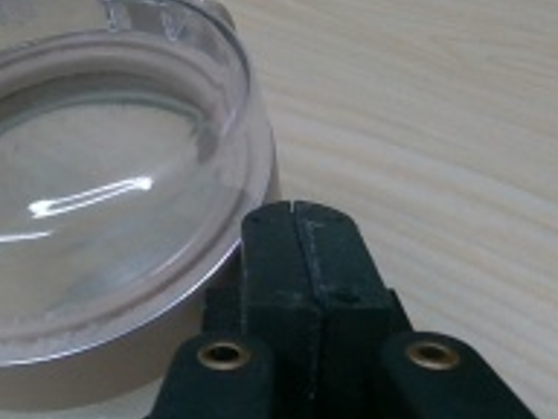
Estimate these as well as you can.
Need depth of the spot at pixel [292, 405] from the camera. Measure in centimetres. 8 cm
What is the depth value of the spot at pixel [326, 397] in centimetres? 8 cm
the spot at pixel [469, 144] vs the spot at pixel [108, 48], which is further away the spot at pixel [469, 144]
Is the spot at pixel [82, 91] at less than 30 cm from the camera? yes
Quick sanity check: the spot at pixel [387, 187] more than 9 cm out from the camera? yes
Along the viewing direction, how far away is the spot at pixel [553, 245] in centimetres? 21 cm
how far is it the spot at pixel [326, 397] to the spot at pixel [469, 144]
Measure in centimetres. 18 cm
